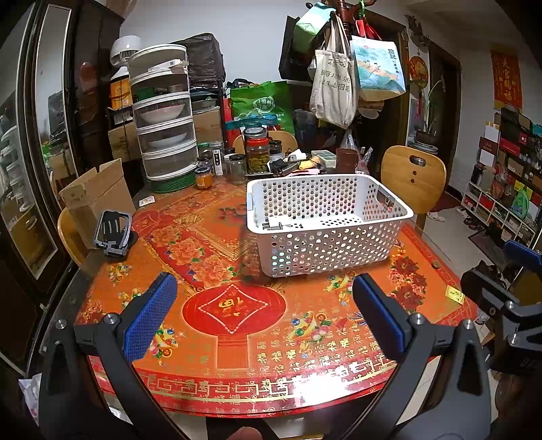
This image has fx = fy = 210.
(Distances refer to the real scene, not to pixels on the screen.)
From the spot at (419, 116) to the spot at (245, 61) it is 198 centimeters.
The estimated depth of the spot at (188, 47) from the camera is 88 centimeters.
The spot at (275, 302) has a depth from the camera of 34 centimeters.
